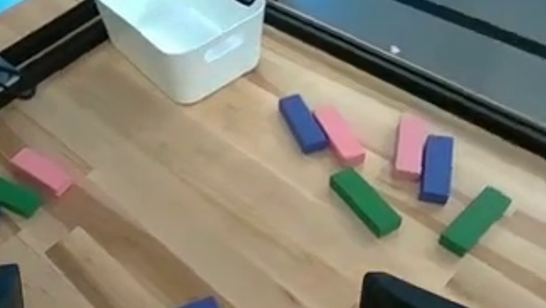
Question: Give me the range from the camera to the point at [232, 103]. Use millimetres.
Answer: 640

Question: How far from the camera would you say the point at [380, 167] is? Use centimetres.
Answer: 57.4

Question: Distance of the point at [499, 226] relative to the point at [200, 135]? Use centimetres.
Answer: 30.5

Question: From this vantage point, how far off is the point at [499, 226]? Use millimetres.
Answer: 528

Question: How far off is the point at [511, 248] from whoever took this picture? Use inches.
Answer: 20.1

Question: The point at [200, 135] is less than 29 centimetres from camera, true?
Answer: Nope.

